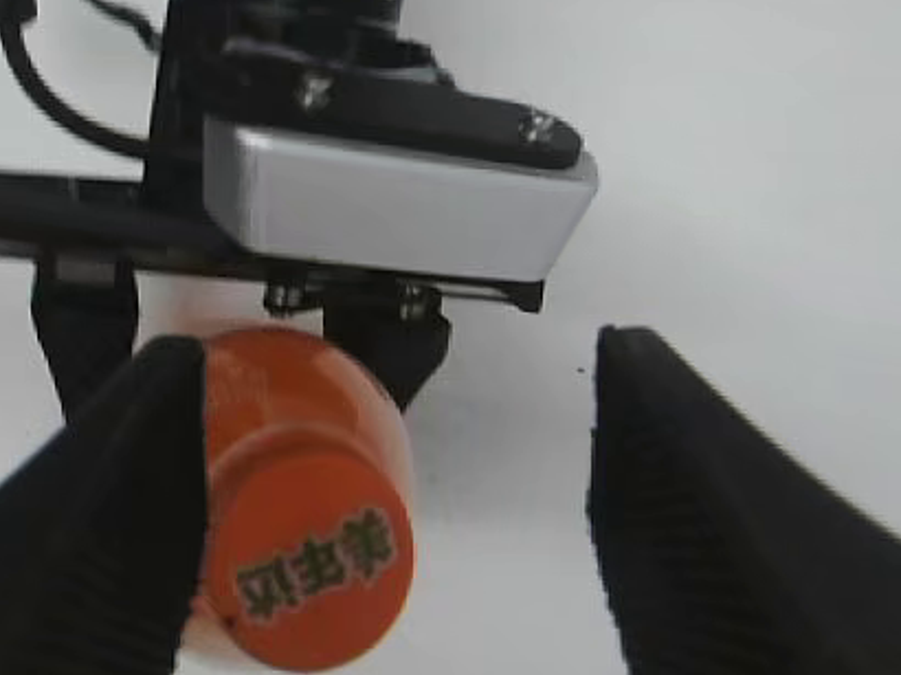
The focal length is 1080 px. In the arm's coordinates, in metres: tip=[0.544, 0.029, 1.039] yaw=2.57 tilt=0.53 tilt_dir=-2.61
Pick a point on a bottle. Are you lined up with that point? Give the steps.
Bottle: pixel (308, 561)
Spot straight below the gripper: (286, 343)
Offset right in the image ≈ -0.007 m (measured parallel to the ground, though from here the point appears right of the landing spot)
Offset up in the image ≈ -0.022 m
Image right, in the arm's axes = (cos(yaw), sin(yaw)) = (cos(2.57), sin(2.57)) = (-0.841, 0.541)
Image up, in the arm's axes = (-sin(yaw), cos(yaw)) = (-0.541, -0.841)
Move = offset right · image right + offset up · image up = -0.007 · (-0.841, 0.541) + (-0.022) · (-0.541, -0.841) = (0.018, 0.015) m
Target = tip + move = (0.544, 0.029) + (0.018, 0.015) = (0.562, 0.044) m
Length of the move = √(0.018² + 0.015²) = 0.023 m
Lined up (within 0.02 m)? 0.023 ≥ 0.02, so no
